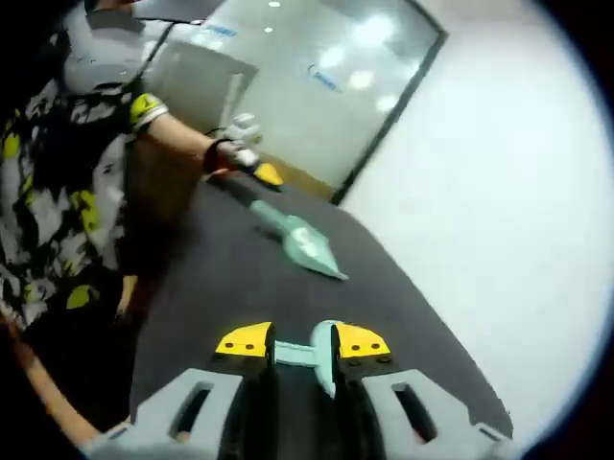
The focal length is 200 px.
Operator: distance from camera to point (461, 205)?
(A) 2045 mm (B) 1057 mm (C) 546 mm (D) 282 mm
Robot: (C) 546 mm
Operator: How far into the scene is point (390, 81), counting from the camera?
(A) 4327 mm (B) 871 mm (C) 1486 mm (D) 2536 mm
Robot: (B) 871 mm
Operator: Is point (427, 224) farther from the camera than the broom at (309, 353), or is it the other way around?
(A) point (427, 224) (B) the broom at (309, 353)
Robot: (A) point (427, 224)
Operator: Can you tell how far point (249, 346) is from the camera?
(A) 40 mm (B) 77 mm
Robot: (B) 77 mm
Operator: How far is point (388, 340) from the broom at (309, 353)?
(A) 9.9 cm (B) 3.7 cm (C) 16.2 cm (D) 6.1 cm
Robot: (C) 16.2 cm
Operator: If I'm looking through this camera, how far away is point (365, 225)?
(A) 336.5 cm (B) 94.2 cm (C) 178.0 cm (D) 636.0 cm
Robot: (B) 94.2 cm
